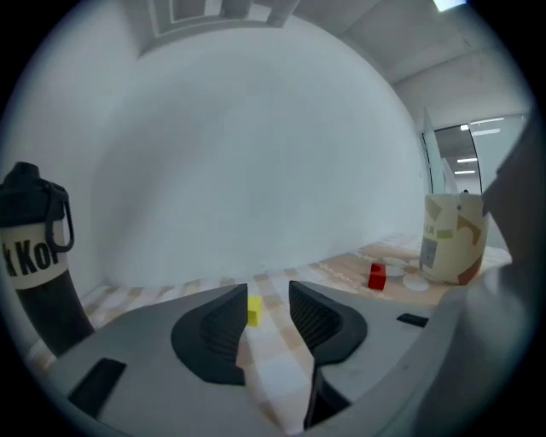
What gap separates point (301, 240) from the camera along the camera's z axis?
320mm

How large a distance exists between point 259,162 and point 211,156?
105 millimetres

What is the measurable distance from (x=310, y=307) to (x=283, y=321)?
0.362 ft

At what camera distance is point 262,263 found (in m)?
0.28

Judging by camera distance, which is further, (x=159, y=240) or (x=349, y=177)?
(x=349, y=177)

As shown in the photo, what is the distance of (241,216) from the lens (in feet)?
0.87

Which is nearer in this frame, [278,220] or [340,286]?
[340,286]

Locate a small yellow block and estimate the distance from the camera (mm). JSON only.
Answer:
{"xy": [254, 310], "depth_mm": 142}

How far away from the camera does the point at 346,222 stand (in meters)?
0.38

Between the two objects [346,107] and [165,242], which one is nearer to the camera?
[165,242]

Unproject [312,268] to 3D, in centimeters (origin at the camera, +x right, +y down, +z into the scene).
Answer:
(9.9, 12.6, 29.8)

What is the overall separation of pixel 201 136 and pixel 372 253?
56.7 cm

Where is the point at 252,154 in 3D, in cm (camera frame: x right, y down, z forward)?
(-4.4, -14.2, 26.7)

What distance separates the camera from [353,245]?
40.1 centimetres

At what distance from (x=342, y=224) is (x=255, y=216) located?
0.908 ft

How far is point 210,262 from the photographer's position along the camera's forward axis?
0.24m

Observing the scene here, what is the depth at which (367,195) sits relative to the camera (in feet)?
1.40

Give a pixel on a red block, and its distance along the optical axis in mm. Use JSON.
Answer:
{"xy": [377, 276], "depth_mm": 187}

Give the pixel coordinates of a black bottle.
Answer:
(33, 256)

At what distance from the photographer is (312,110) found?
0.32 meters
